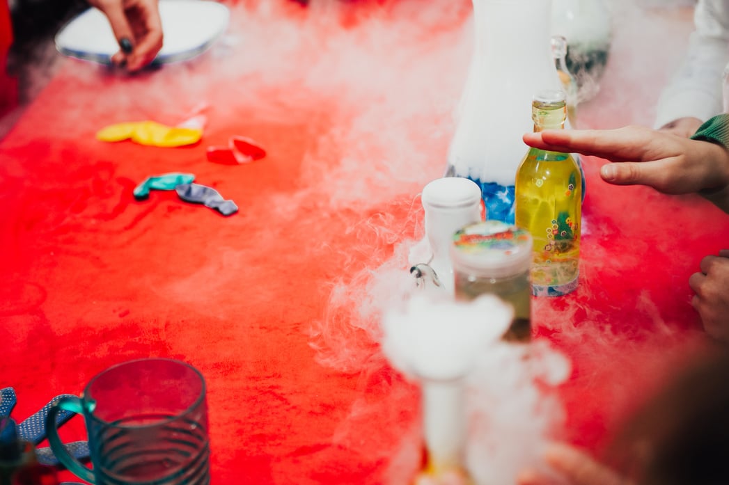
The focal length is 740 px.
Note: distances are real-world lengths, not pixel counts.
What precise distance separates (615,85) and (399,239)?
879 mm

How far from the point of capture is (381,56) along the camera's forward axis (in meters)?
2.29

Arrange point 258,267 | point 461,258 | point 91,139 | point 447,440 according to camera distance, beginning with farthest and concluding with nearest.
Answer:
point 91,139 → point 258,267 → point 461,258 → point 447,440

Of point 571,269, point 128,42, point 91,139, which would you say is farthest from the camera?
point 128,42

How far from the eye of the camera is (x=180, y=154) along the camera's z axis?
1.73 metres

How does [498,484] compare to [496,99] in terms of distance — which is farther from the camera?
[496,99]

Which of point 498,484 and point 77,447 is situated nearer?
point 498,484

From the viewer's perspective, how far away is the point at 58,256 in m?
1.34

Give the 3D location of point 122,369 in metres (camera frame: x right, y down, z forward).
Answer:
(-0.23, 0.12, 0.70)

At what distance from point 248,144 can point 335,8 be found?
1.17 meters

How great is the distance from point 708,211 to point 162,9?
181cm

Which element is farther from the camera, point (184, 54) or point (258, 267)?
point (184, 54)

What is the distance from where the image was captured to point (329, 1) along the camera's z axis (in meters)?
2.69

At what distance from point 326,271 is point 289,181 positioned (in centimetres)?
40

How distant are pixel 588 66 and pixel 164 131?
100 cm

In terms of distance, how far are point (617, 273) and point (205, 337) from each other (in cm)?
62

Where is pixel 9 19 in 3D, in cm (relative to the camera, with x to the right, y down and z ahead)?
(-119, -75, 249)

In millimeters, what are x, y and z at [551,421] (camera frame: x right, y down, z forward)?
(190, 182, 758)

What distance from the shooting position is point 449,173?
119 centimetres

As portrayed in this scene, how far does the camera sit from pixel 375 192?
143 cm

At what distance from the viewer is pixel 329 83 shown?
83.0 inches

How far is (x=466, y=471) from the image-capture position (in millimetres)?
559

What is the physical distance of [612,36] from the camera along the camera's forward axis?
1.71m
